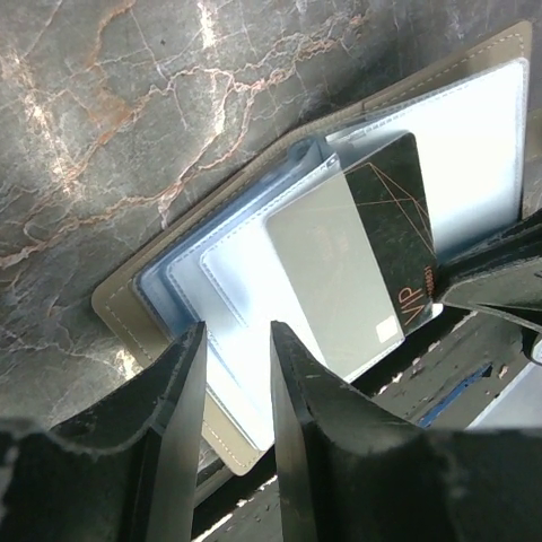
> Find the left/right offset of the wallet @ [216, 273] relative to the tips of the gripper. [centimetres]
0.6cm to the left
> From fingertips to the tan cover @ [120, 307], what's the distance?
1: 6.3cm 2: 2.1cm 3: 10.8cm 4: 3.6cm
4
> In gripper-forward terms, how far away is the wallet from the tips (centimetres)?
0.9cm
